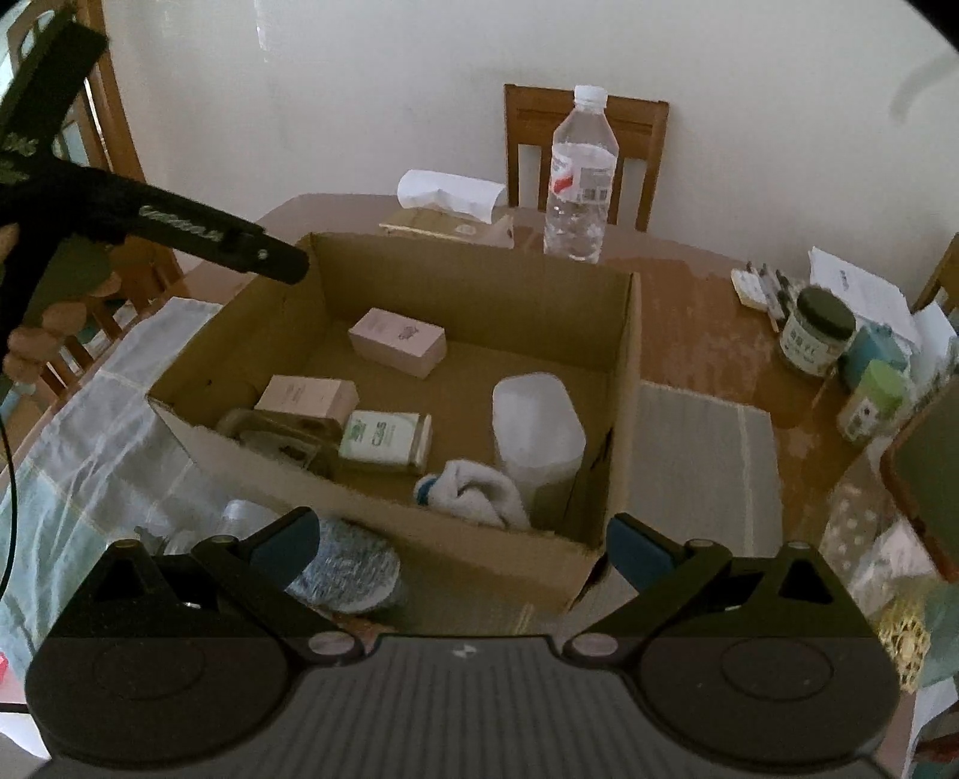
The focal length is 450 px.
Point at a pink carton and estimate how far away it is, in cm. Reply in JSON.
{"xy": [397, 341], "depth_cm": 37.1}
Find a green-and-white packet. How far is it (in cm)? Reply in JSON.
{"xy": [387, 437], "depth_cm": 31.6}
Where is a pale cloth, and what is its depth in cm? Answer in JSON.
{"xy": [90, 431], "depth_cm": 36.0}
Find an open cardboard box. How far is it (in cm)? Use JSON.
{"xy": [468, 257], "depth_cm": 33.5}
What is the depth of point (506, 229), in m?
0.486
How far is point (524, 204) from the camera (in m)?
1.053
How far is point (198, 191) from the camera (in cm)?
143.0
